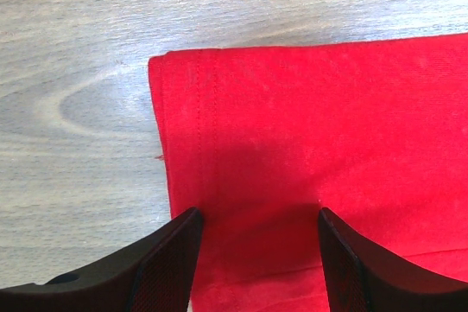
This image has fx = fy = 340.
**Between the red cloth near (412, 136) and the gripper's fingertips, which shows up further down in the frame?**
The gripper's fingertips.

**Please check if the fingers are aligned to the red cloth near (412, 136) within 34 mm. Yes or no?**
No

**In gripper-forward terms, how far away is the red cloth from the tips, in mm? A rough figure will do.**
Roughly 22 mm.

